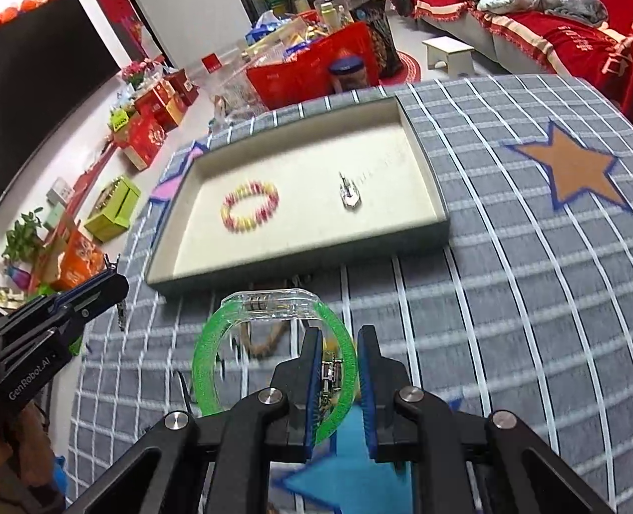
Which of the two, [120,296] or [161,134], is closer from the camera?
[120,296]

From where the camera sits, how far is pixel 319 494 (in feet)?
0.515

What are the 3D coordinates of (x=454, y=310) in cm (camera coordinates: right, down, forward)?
(9.7, 3.8, 19.9)

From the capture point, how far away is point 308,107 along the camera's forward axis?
0.431 m

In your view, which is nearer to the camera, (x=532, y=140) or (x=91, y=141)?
(x=532, y=140)

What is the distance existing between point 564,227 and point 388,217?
0.161m

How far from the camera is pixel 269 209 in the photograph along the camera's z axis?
31.5 cm

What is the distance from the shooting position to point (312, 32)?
0.842m

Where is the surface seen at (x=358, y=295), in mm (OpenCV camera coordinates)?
(32, 30, 232)

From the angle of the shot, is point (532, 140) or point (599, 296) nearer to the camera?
point (599, 296)

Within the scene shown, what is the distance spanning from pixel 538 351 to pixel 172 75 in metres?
3.115

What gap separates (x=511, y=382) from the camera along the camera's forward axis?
0.514 feet

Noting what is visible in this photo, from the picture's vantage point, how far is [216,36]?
351.1 cm

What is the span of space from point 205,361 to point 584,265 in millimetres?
269

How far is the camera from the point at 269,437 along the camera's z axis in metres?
0.065

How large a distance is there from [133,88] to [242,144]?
9.040 ft

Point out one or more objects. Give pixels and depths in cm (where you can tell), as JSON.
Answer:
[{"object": "tray", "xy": [296, 263], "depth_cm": 24.5}, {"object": "green translucent bangle", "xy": [269, 348]}]

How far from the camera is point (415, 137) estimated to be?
0.276m
